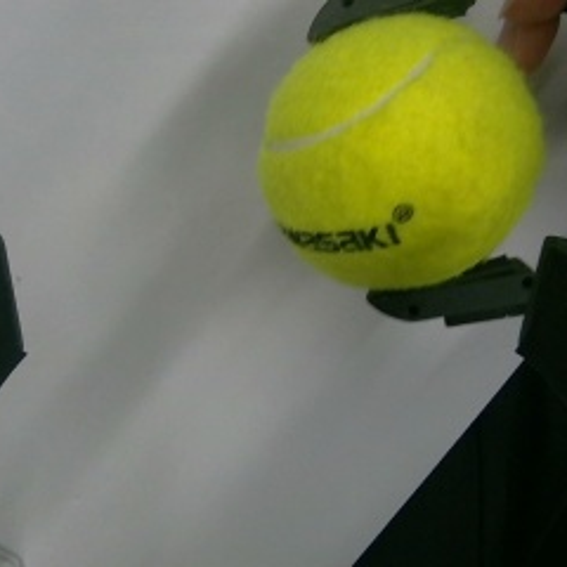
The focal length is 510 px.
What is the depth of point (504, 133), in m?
0.102
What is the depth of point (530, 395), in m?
0.217
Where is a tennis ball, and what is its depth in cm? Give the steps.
Position in the image: (402, 150)
Edge pixels: (300, 252), (500, 52)
Size in pixels = √((500 - 300)² + (252 - 52)²) = 283 px
Real size ≈ 6.0 cm
Depth = focal length × real size / size in pixels = 510 × 6.0 / 283 = 10.8 cm
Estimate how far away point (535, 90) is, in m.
0.202
